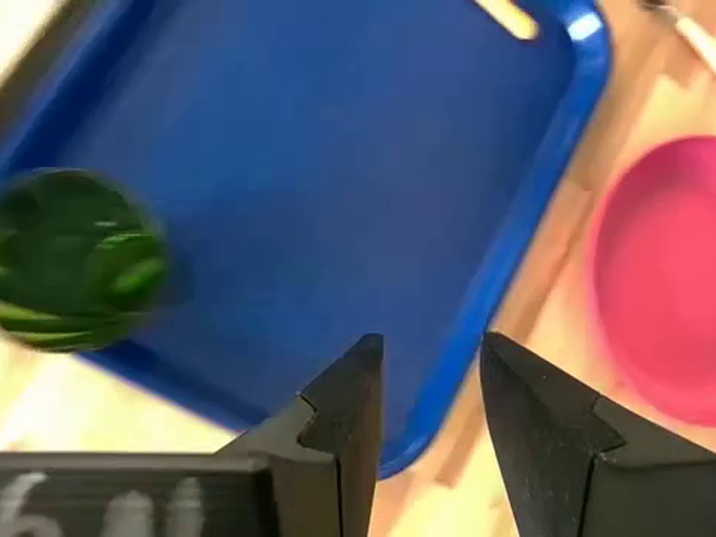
Q: quick check: the spot at pixel [90, 355] or the cup near [63, 276] closer to cam?
A: the cup near [63, 276]
Q: How far is the spot at pixel [470, 309] from where the picture was taken (mm)?
A: about 386 mm
Q: What's the camera depth reading for the spot at pixel [208, 91] (mm)?
A: about 373 mm
Q: What's the length of the vector from the spot at pixel [393, 354] to the spot at pixel [476, 409] (mm)?
A: about 84 mm
